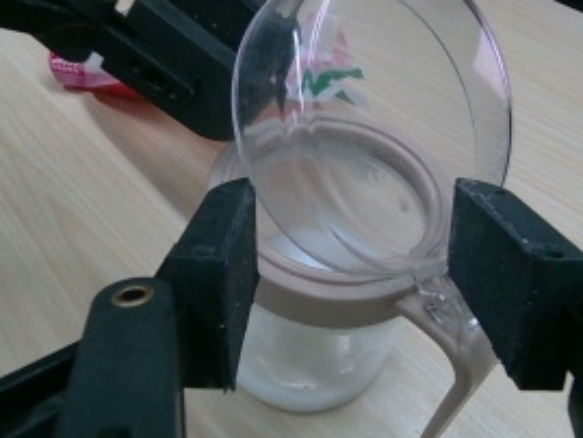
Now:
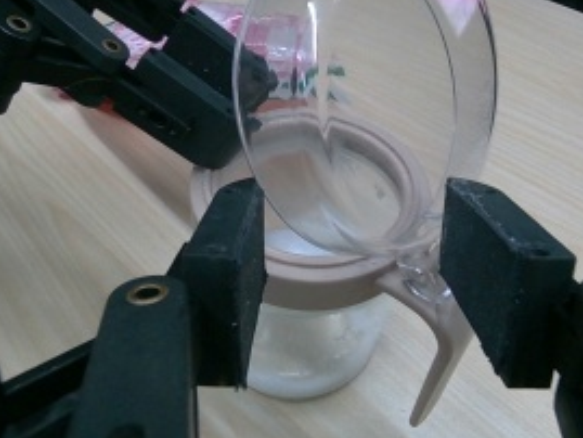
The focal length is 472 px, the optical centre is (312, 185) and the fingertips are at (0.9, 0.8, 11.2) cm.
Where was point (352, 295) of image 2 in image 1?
[364, 315]
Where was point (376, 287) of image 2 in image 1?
[393, 309]
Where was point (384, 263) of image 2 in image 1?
[404, 286]
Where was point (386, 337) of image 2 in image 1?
[398, 351]
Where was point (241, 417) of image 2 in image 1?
[242, 428]
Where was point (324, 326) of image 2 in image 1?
[332, 342]
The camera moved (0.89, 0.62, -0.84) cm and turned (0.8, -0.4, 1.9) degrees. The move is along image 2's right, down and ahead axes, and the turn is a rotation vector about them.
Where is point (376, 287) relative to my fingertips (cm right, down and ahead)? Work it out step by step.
In image 1: (393, 309)
Lens distortion: small
With the camera's turn undone = (393, 309) rotated by (-0.8, 0.4, -1.9) degrees = (401, 313)
Parallax in y = 313 - 287 = 26 px
Pixels from centre = 313 - 185 = 128 px
Depth = (focal length * move down - pixels from centre * move ahead) / parallax = (472 * 0.62 - 128 * (-0.84)) / 26 = (292.64 - (-107.52)) / 26 = 400.16 / 26 = 15.4 cm
Right of the camera = (x - centre x) * depth / focal length = (376 - 312) * 15.4 / 472 = 2.1 cm
Down from the camera = (y - centre y) * depth / focal length = (287 - 185) * 15.4 / 472 = 3.3 cm
Offset = (right, down, depth) - fingertips = (2.1, 3.3, 15.4) - (0.9, 0.8, 11.2) = (1.2, 2.5, 4.2) cm
If I closed now, would that point be between the fingertips? no
